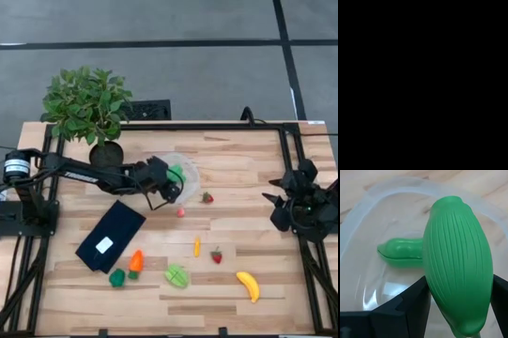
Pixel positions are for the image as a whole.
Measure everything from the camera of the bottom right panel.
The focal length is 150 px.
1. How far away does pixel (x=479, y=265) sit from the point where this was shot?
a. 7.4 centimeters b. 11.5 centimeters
a
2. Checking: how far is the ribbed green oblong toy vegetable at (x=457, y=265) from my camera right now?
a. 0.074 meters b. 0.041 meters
a
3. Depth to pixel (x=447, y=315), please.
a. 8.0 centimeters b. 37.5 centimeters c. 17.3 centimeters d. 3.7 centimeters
a
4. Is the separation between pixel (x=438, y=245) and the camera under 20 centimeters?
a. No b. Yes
b
